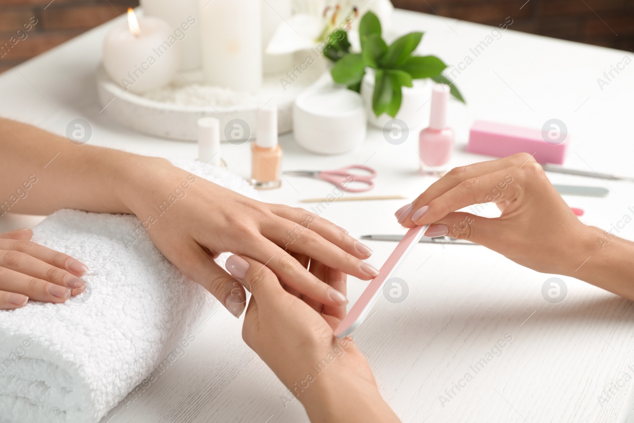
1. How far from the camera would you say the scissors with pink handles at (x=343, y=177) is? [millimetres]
902 millimetres
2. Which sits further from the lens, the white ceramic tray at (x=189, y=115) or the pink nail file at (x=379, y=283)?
the white ceramic tray
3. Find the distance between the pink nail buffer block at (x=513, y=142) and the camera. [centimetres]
92.7 centimetres
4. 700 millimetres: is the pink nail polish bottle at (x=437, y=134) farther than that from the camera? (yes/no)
yes
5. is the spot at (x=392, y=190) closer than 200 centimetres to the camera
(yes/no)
yes
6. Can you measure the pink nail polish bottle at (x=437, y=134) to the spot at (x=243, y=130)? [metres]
0.201 metres
